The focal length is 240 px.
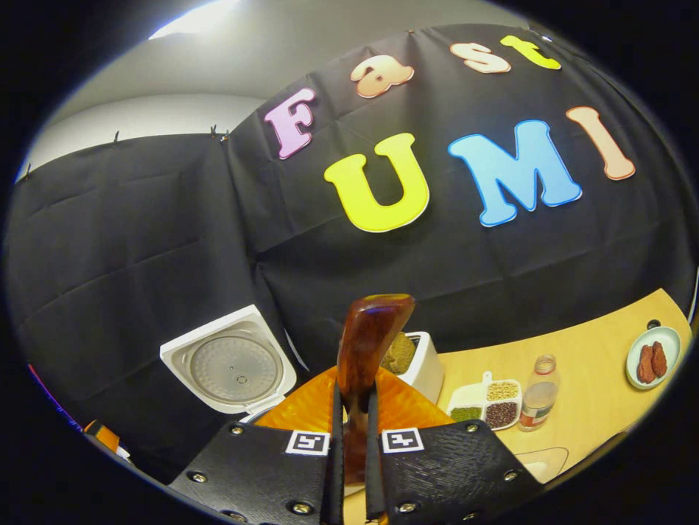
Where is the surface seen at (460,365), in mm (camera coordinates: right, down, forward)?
(304, 318, 545)

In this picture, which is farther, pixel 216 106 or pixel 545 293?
pixel 216 106

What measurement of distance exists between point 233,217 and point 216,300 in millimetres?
468

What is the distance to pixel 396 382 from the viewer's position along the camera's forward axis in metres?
0.109

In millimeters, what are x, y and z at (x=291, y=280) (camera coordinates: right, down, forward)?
(-252, 88, 1009)

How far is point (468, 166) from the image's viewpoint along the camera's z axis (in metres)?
0.586

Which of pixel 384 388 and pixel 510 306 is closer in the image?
pixel 384 388

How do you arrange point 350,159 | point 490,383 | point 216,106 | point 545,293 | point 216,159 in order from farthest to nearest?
point 216,106 > point 216,159 > point 350,159 > point 545,293 > point 490,383

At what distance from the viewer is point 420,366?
0.410m

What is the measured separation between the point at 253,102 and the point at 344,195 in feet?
7.841

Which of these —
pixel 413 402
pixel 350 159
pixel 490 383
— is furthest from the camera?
pixel 350 159

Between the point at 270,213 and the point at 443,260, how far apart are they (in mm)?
724

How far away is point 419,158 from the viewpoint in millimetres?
651

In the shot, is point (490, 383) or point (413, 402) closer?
point (413, 402)

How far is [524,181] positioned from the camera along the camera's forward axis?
19.99 inches

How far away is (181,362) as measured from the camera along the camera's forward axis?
33.8cm

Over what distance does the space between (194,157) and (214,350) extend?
1.413 metres

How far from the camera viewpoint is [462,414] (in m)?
0.356

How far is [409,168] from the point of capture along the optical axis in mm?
670

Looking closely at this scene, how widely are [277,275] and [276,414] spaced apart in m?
1.004

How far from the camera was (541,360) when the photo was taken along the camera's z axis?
0.205 metres

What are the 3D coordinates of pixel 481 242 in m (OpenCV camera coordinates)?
(0.389, -0.070, 0.626)

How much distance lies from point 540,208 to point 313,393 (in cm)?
73.6
